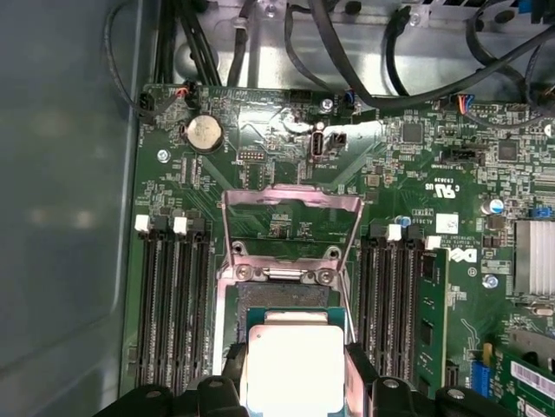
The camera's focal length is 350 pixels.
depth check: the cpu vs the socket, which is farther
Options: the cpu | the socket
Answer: the socket
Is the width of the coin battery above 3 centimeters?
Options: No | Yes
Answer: No
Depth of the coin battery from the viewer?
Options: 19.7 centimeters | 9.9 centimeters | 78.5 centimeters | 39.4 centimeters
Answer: 19.7 centimeters
